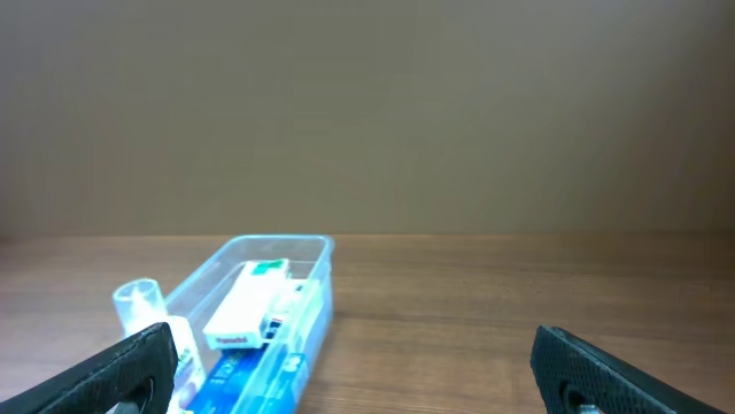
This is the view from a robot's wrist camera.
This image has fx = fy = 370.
Query: Which is farther from the spot the photo was taken from, the spot at pixel (192,201) or the spot at pixel (312,62)?
A. the spot at pixel (192,201)
B. the spot at pixel (312,62)
Result: A
Query: Please tell me the depth of the spot at pixel (59,51) as seen from the camera.
A. 275.5 centimeters
B. 130.1 centimeters
C. 583.6 centimeters
D. 61.4 centimeters
Result: D
Query: Let me know the depth of the spot at pixel (461,194).
A. 94.7 centimeters
B. 61.1 centimeters
C. 146.6 centimeters
Result: B
Query: Looking at this photo, what's the depth of the spot at pixel (388,251)?
A. 32.2 centimeters
B. 59.4 centimeters
C. 109.6 centimeters
Result: B
